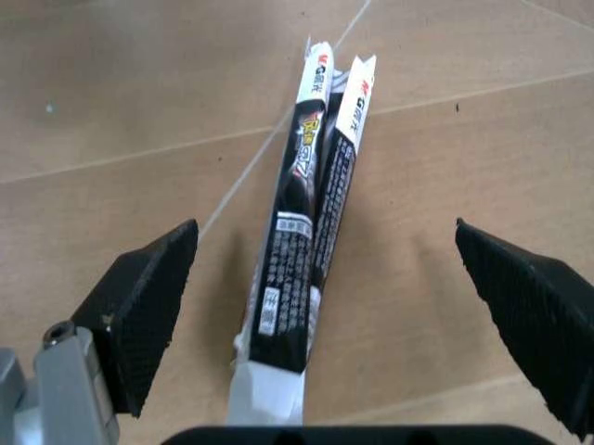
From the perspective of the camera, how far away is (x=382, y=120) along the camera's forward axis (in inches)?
7.79

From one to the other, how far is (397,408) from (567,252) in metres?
0.115

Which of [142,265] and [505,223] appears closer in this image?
[142,265]

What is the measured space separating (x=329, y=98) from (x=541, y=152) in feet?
0.440

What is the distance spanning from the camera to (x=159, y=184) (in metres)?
0.192

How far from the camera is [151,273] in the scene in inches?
3.38

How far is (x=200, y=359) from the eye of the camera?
15.2 centimetres

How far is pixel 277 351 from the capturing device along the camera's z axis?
0.119m

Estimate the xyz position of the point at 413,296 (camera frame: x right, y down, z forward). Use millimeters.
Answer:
(63, 28, 157)

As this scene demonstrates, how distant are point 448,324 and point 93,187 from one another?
22.1 cm

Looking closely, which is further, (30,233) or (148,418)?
(30,233)

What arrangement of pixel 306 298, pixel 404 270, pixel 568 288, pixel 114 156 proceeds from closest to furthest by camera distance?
pixel 568 288
pixel 306 298
pixel 404 270
pixel 114 156

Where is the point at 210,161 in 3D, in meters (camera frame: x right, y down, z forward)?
(-0.055, -0.031, 0.195)

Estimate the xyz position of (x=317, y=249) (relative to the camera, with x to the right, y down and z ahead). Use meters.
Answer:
(0.012, 0.009, 0.148)

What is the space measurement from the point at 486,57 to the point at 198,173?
212 millimetres

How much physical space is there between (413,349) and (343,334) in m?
0.034

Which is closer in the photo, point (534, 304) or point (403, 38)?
point (534, 304)

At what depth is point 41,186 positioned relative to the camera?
19.7cm

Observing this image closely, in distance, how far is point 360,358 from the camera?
14.8 centimetres

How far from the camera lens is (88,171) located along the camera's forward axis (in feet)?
0.653

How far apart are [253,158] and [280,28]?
96 millimetres

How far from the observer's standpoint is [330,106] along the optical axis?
0.583ft

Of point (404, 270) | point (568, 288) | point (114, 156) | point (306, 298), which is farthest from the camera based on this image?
point (114, 156)
